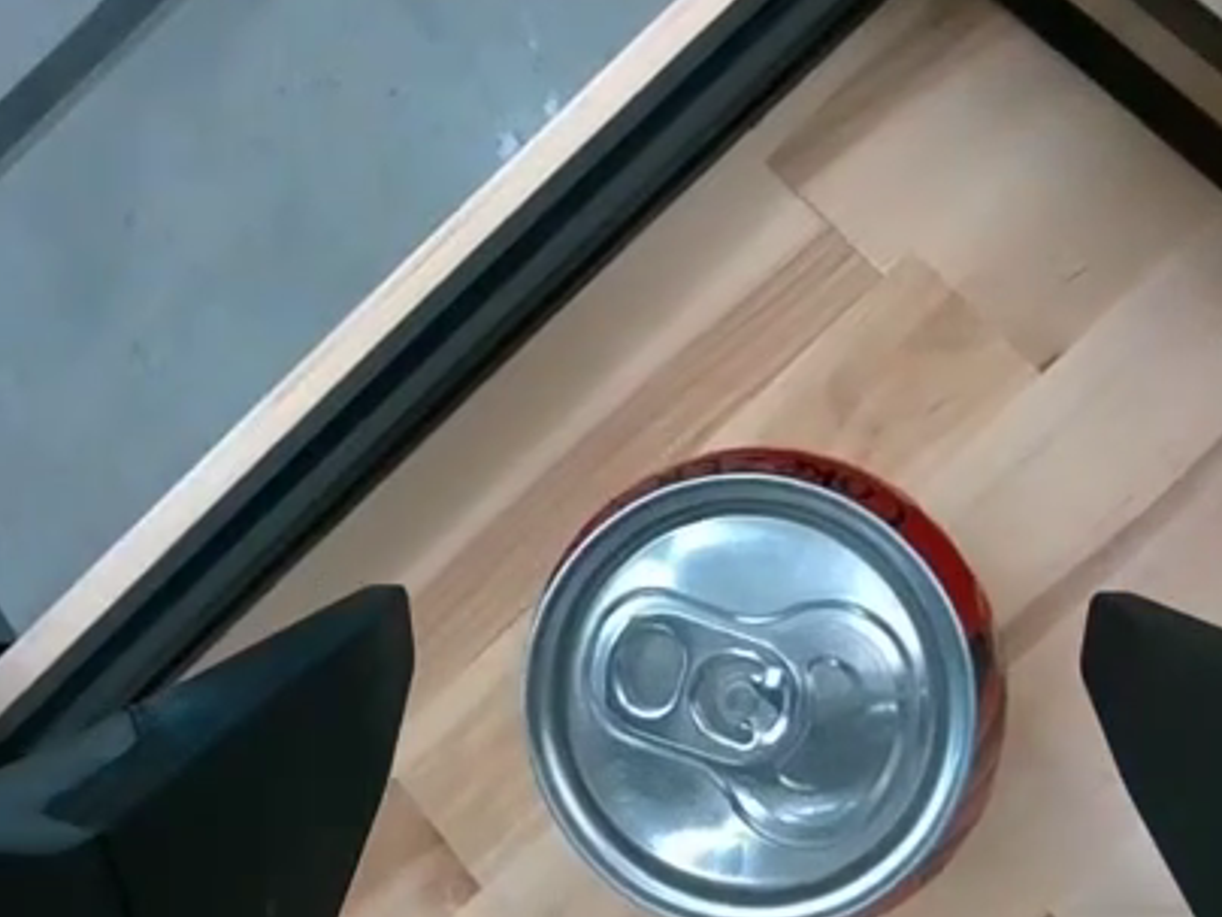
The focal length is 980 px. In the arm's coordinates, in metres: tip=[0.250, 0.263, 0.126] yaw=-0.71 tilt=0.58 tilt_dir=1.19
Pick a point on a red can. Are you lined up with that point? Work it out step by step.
Red can: pixel (742, 700)
Going straight down, the gripper lands at: (759, 632)
Error right in the picture ≈ -0.003 m
Error up in the picture ≈ -0.008 m
Picture right, in the arm's axes = (cos(yaw), sin(yaw)) = (cos(-0.71), sin(-0.71)) = (0.758, -0.652)
Picture up, in the arm's axes = (-sin(yaw), cos(yaw)) = (0.652, 0.758)
Move = error right × picture right + error up × picture up = -0.003 × (0.758, -0.652) + (-0.008) × (0.652, 0.758) = (-0.007, -0.004) m
Target = tip + move = (0.250, 0.263) + (-0.007, -0.004) = (0.243, 0.259) m
Length of the move = √((-0.007)² + (-0.004)²) = 0.008 m
Lined up (within 0.02 m)? 0.008 < 0.02, so yes
